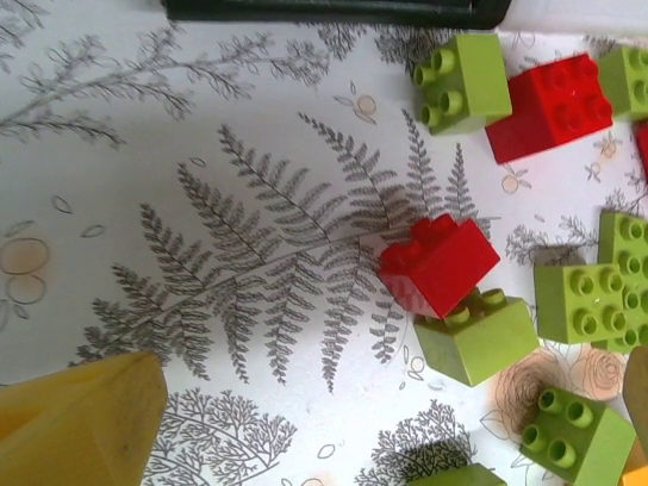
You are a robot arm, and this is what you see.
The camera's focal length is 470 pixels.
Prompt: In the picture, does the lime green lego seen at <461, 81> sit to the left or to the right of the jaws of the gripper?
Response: right

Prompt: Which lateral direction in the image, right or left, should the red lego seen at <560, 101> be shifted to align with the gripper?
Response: left

